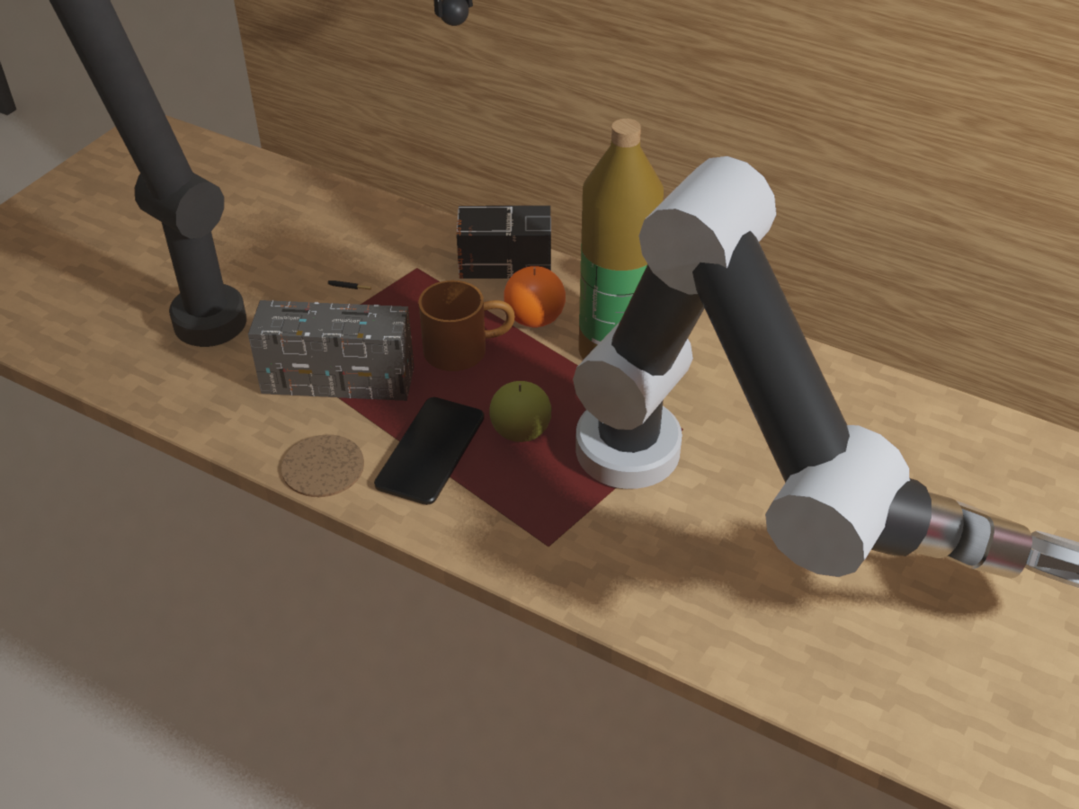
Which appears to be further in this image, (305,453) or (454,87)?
(454,87)

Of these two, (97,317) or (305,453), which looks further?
(97,317)

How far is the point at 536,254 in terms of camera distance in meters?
1.592

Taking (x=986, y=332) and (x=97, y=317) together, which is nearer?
(x=97, y=317)

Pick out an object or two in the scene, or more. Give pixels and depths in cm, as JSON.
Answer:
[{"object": "box", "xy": [503, 240], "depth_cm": 157.6}, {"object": "coaster", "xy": [323, 466], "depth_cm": 138.3}]

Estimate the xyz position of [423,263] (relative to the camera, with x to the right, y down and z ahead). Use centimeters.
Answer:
(-15.1, -18.4, 164.2)

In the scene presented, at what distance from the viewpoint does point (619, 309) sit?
142.4 centimetres

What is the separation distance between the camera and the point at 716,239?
3.530 ft

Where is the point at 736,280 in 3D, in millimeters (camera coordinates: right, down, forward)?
(170, -108, 1084)

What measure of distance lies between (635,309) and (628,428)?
14.2 cm

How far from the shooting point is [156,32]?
354.0 centimetres

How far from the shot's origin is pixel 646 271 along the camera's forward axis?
1.191 metres

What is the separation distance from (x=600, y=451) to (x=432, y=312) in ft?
0.976

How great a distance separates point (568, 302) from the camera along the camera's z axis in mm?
1586

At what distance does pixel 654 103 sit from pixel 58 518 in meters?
1.319

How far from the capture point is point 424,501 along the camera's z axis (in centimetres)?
134.1

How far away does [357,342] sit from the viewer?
4.591 ft

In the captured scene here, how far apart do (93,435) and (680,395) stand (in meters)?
1.406
